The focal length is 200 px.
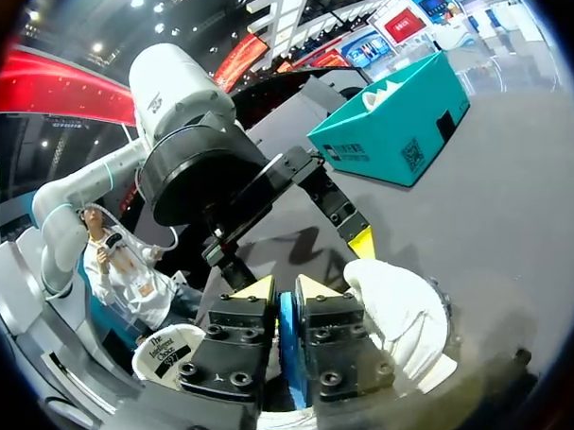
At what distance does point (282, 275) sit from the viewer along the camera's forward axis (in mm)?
386

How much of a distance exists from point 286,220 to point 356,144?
13.01 inches

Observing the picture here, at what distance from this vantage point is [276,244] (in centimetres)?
52.2

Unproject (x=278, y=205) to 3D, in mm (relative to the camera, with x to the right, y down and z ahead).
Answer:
(-34, -38, 797)

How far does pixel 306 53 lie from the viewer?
18.438ft

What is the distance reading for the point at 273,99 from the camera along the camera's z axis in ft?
7.574

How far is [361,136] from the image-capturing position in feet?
0.986

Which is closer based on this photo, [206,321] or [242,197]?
[242,197]

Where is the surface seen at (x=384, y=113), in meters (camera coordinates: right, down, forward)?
(0.142, -0.144, 0.239)

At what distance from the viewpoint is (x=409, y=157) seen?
10.45 inches

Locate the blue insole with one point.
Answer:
[287,331]

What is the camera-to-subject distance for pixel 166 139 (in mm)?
90

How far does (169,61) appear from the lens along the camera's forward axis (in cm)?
14.6

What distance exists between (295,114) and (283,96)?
0.325m

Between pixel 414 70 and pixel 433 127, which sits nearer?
pixel 433 127

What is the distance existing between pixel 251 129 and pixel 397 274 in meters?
2.537

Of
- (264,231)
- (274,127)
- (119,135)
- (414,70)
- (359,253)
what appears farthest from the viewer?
(119,135)

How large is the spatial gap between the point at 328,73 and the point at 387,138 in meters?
2.709
